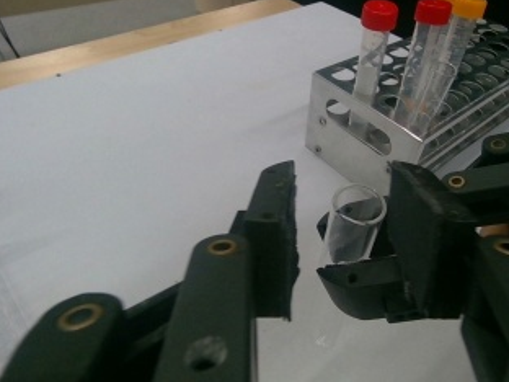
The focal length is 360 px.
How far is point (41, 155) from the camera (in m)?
0.282
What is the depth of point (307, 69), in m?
0.417
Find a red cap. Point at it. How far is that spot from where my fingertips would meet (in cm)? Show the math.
Where the fingertips would meet: pixel (338, 192), depth ≈ 11.2 cm
Red cap: pixel (379, 10), depth ≈ 20.9 cm
Forward = object depth - fingertip depth = 20.9 - 11.2 = 9.7 cm
Right of the fingertips ≈ 3.3 cm
Down from the fingertips ≈ -10.6 cm
Total distance = sqrt(forward^2 + right^2 + down^2) = sqrt(9.7^2 + 3.3^2 + (-10.6)^2) = 14.7 cm
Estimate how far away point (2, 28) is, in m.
1.160
